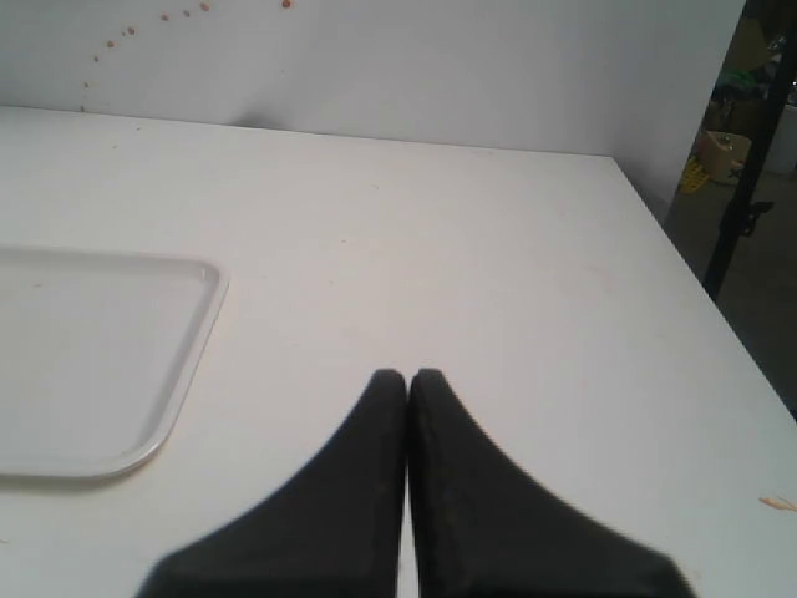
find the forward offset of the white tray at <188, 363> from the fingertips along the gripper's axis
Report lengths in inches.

I'd say 9.3 inches.

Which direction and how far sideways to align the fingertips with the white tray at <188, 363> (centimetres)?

Should be 12.7 centimetres left.

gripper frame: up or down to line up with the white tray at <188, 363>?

It's down in the gripper's frame.

